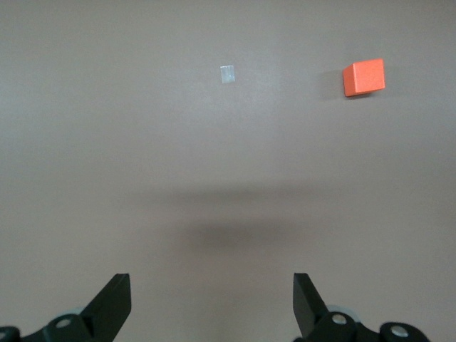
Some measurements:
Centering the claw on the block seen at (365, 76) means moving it 23.1 centimeters to the right and 19.7 centimeters up.
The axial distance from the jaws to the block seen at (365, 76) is 30.5 centimeters.
